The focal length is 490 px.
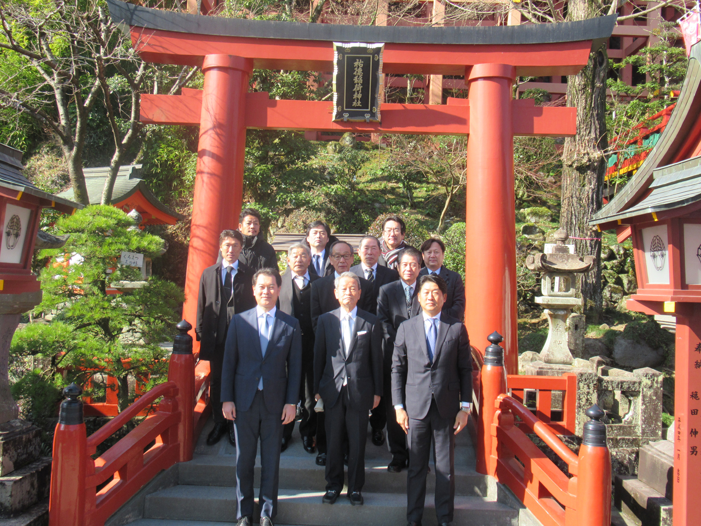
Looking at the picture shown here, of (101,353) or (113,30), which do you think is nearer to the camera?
(101,353)

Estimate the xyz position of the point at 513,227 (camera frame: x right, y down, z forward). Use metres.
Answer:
(1.90, -0.41, 5.72)

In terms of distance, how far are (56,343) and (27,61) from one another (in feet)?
28.8

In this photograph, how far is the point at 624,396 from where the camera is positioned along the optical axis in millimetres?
5320

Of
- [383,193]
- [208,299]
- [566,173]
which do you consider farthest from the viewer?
[383,193]

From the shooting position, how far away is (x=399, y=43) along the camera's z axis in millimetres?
5727

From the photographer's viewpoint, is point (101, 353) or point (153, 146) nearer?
point (101, 353)

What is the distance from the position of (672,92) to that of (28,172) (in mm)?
19049

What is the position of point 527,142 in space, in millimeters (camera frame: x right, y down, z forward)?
(5585, -3790, 15547)

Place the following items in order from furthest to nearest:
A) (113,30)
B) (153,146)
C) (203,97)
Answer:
(153,146)
(113,30)
(203,97)

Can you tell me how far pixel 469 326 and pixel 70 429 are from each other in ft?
13.0

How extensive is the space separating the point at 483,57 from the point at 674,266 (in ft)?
11.7

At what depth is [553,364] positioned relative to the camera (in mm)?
6352

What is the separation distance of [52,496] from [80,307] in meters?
1.73

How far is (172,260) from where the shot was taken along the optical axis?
13414 millimetres

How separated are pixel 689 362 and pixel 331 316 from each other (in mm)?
2346

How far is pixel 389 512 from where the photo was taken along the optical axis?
343cm

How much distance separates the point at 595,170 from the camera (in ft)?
31.4

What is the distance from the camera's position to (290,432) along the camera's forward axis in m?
4.07

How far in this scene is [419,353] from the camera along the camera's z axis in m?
3.26

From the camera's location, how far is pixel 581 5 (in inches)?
385

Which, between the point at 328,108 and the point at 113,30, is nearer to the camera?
the point at 328,108

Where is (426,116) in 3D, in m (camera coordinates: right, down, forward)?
(0.89, -1.70, 5.76)
